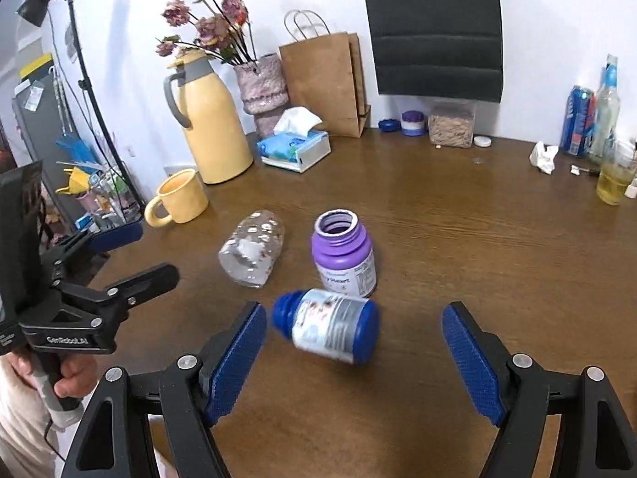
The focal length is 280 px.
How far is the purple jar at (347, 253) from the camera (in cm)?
28.5
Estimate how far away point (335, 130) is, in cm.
68.7
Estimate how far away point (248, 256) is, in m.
0.324
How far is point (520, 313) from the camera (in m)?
0.272
